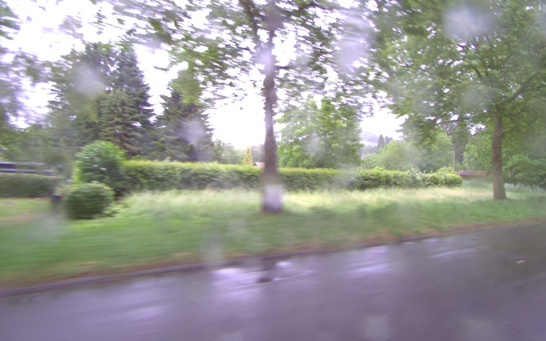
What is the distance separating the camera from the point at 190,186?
2298 centimetres

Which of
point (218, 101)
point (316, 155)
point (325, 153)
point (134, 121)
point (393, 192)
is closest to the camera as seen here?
point (218, 101)

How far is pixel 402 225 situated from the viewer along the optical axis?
826 centimetres

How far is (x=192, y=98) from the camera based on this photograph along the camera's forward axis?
16.0 m

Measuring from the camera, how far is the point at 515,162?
50.1 m

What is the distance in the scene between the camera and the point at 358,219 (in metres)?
7.99

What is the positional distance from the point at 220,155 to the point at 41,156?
36.3 m

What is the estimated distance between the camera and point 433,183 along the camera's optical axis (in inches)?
1662

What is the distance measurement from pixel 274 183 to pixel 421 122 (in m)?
10.7

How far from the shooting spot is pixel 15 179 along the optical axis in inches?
865

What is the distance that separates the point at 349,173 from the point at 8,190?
27.0 metres

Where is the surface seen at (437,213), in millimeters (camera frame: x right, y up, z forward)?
(5358, -1353, 10597)

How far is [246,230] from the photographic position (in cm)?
674

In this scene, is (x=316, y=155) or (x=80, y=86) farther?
(x=316, y=155)

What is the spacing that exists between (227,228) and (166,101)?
37.4m

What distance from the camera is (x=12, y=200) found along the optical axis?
19455 millimetres

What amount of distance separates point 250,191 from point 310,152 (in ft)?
38.2

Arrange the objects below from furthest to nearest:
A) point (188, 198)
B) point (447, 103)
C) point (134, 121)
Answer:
point (134, 121), point (188, 198), point (447, 103)

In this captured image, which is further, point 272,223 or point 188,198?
point 188,198

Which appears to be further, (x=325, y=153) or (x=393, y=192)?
(x=325, y=153)

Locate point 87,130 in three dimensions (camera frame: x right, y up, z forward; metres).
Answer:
(-23.08, 4.75, 39.69)

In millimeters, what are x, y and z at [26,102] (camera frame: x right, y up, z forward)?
(-9964, 2629, 12854)

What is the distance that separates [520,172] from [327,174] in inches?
1556
